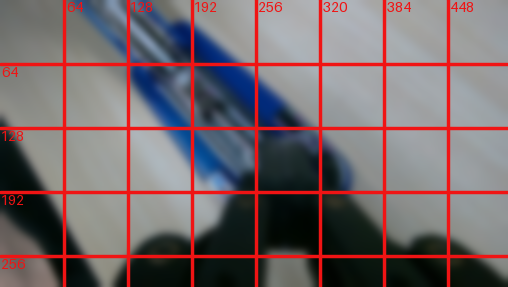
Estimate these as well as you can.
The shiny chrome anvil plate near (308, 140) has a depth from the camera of 0.128 meters.
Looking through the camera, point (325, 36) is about 0.146 meters away.
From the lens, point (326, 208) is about 0.067 meters away.
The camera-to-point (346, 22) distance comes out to 0.145 meters.
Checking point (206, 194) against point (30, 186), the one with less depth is point (206, 194).
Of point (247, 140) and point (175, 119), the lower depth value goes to point (247, 140).
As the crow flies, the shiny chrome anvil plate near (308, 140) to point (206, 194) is 0.062 meters.
